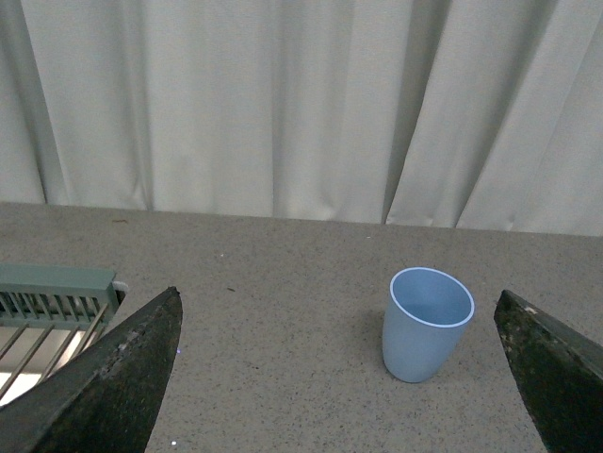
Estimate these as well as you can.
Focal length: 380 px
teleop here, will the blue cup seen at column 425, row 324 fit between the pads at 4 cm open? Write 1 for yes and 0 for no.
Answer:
0
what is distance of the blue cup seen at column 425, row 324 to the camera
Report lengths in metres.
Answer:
I'd estimate 0.327 m.
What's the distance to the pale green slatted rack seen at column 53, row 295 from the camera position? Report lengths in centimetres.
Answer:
The pale green slatted rack seen at column 53, row 295 sits about 47.4 cm away.
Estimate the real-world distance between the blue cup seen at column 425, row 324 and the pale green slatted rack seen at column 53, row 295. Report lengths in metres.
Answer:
Around 0.449 m.
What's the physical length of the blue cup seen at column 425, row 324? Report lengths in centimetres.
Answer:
About 11.8 cm.
